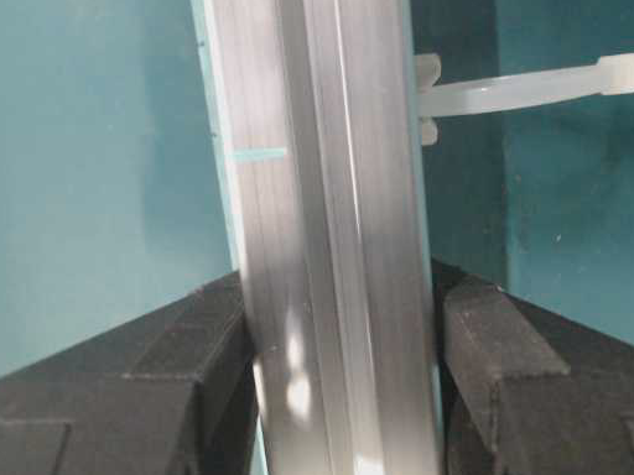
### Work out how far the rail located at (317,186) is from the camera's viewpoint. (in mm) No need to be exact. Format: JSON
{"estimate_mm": 117}

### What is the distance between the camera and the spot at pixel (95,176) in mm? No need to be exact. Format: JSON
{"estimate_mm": 176}

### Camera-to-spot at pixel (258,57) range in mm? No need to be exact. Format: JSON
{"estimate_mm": 115}

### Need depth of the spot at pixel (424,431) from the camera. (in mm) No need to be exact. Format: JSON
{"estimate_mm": 122}

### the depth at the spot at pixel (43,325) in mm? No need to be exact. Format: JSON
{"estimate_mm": 187}

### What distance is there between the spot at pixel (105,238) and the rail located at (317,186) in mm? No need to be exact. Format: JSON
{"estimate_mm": 79}

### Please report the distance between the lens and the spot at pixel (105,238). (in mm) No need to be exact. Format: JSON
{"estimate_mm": 180}

